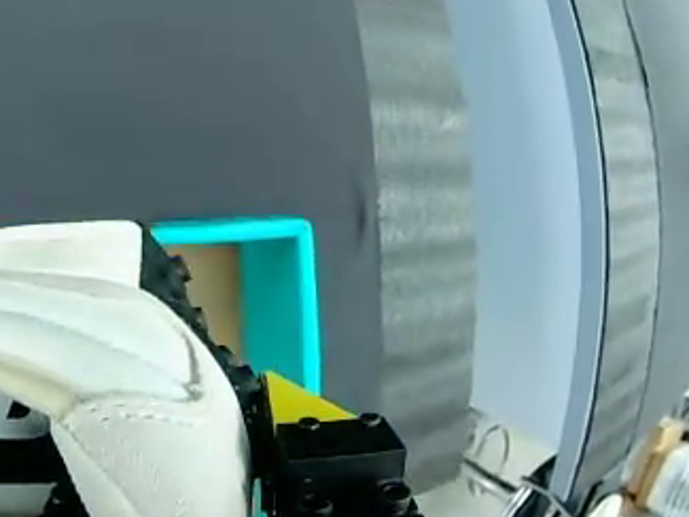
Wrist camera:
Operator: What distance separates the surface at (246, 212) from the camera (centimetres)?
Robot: 35.6 centimetres
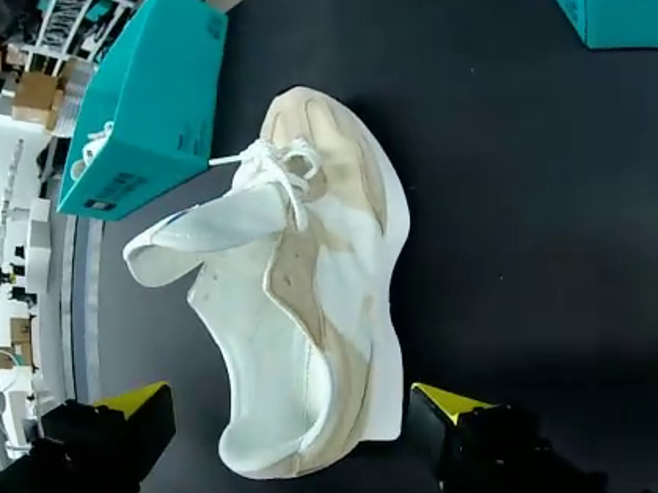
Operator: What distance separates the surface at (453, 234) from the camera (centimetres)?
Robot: 21.5 centimetres
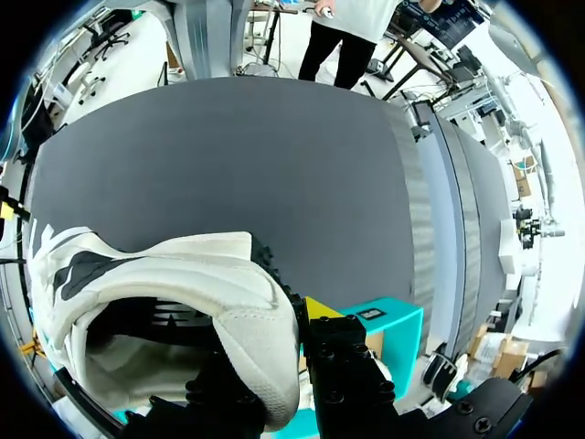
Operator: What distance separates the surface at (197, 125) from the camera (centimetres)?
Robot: 39.4 centimetres
